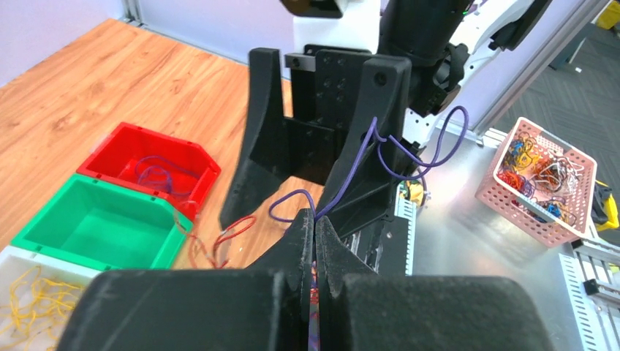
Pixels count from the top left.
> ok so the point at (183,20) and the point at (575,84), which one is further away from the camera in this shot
Probably the point at (575,84).
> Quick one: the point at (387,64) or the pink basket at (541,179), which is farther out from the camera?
Farther: the pink basket at (541,179)
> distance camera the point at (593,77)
Looks like 331.2 cm.
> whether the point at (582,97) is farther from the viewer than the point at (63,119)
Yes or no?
yes
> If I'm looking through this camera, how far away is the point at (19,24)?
Its depth is about 61.3 cm.
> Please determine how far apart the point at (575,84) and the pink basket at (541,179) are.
Close to 321.5 cm.
